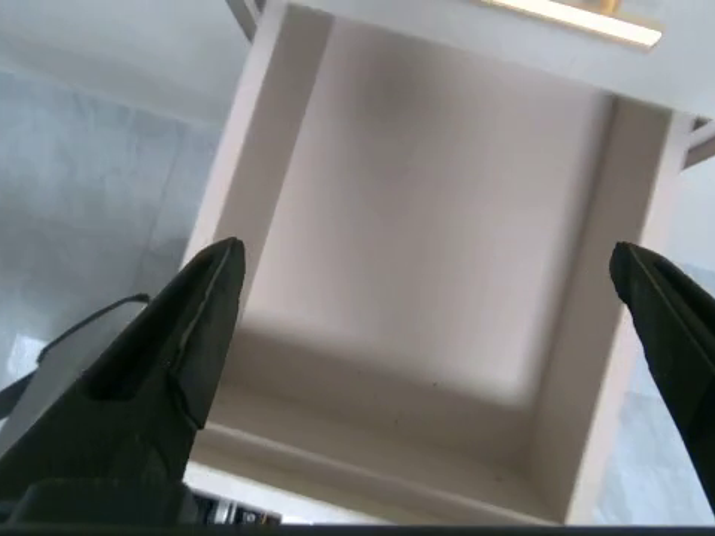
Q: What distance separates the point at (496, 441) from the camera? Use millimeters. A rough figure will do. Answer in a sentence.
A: From where the picture was taken, the point at (496, 441) is about 488 mm away.
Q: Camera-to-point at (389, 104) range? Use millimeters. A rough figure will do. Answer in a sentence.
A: The distance between the camera and the point at (389, 104) comes out to 500 mm.
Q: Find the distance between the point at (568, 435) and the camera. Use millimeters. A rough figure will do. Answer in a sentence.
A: In this image, the depth of the point at (568, 435) is roughly 396 mm.
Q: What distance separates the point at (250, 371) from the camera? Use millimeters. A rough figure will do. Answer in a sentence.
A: The point at (250, 371) has a depth from the camera of 520 mm.
